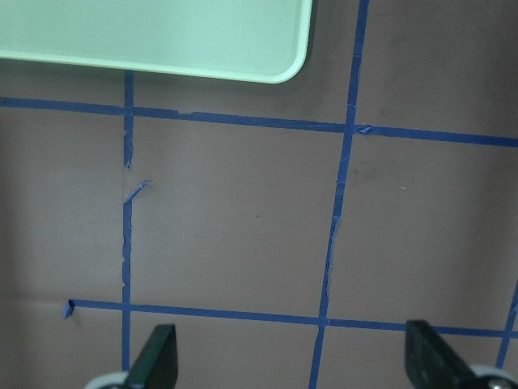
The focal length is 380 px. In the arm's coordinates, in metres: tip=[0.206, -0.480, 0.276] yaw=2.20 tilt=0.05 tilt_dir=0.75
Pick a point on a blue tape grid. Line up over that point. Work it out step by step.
Blue tape grid: at (128, 111)
Spot straight below the gripper: (271, 208)
Gap right in the image: about -0.155 m
Gap up in the image: about 0.114 m
Image right, in the arm's axes = (cos(yaw), sin(yaw)) = (cos(2.20), sin(2.20)) = (-0.589, 0.808)
Image up, in the arm's axes = (-sin(yaw), cos(yaw)) = (-0.808, -0.589)
Move = gap right * image right + gap up * image up = -0.155 * (-0.589, 0.808) + 0.114 * (-0.808, -0.589) = (-0.001, -0.192) m
Goal = tip + move = (0.206, -0.480) + (-0.001, -0.192) = (0.205, -0.672) m
Distance to move = sqrt((-0.001)^2 + (-0.192)^2) = 0.192 m
Lined up before moving (within 0.02 m)? 0.192 >= 0.02, so no
